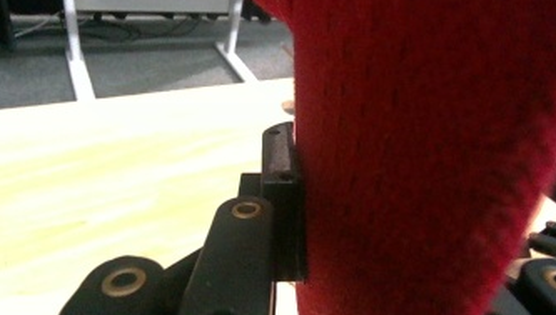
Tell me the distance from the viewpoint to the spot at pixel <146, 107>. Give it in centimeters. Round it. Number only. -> 47
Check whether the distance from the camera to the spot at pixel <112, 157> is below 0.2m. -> No
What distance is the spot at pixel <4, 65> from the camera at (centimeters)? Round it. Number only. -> 144
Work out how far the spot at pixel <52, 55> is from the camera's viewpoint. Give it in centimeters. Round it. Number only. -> 157
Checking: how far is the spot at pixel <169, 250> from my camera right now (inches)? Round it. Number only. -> 13
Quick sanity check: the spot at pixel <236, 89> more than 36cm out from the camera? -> Yes
